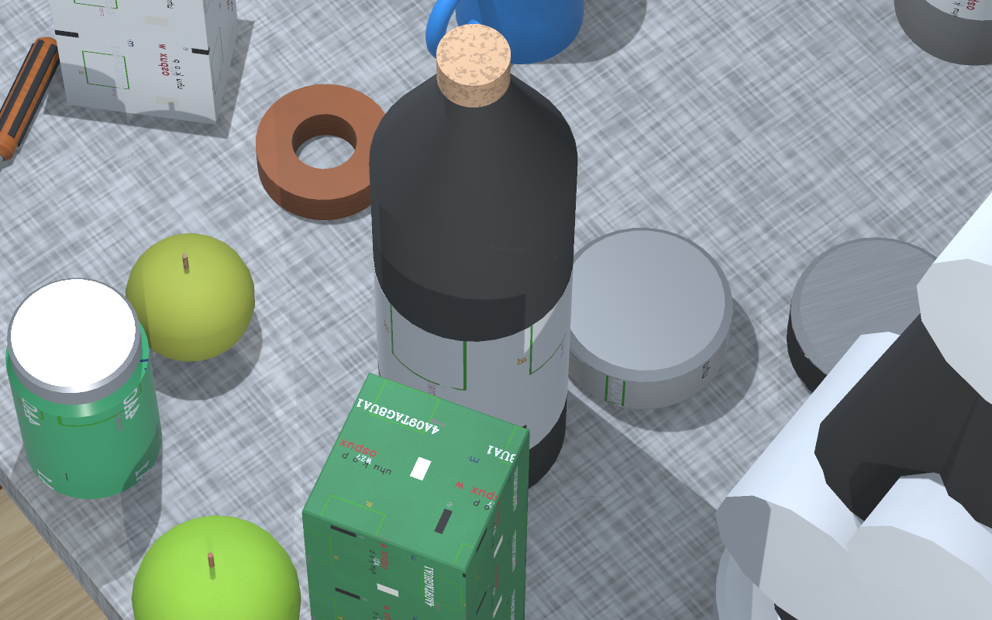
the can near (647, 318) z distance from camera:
173 centimeters
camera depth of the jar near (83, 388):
163 centimeters
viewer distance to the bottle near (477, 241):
152 centimeters
